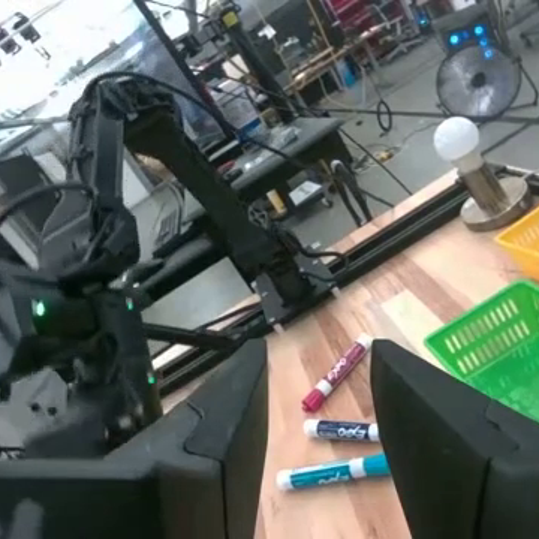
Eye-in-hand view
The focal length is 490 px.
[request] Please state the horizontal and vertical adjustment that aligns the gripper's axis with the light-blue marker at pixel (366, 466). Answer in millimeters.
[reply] 71 mm right; 253 mm down
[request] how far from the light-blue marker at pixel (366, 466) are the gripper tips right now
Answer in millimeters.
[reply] ~358 mm
